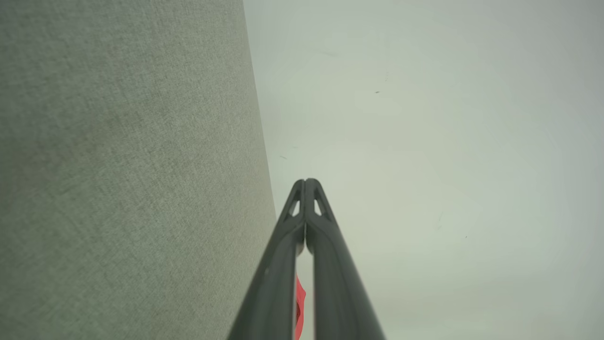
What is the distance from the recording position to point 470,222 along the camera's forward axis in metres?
0.538
